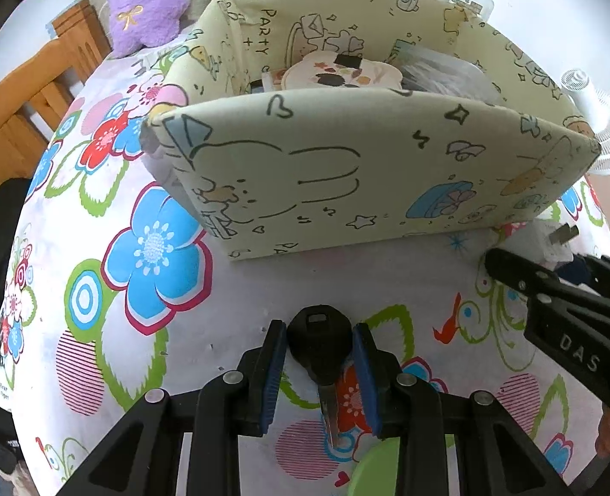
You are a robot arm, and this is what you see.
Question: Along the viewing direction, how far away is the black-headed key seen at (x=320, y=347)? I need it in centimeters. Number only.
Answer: 11.5

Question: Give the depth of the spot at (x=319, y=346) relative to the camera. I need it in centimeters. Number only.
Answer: 11.5

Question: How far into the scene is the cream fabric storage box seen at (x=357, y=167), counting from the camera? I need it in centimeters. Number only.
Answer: 7.3

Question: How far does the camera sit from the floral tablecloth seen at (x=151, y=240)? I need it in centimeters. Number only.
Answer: 14.5

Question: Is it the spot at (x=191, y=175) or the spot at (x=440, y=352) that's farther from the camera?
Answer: spot at (x=440, y=352)

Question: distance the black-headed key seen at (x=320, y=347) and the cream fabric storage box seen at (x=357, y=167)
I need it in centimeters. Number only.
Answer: 8.2

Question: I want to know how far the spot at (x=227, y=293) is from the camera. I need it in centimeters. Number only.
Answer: 13.5

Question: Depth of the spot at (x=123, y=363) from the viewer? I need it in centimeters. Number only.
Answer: 11.8

